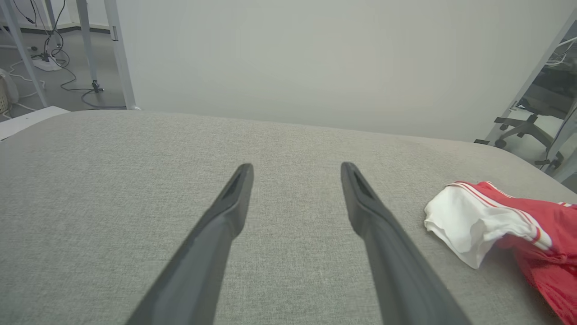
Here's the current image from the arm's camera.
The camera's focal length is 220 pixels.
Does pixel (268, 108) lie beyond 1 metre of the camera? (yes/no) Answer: no
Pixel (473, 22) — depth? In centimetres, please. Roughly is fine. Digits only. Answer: 51
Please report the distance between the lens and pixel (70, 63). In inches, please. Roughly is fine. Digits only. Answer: 52
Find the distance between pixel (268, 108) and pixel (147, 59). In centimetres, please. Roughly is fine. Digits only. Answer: 32
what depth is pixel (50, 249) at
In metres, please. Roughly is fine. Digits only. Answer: 0.16
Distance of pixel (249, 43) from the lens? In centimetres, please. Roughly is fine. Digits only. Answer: 52
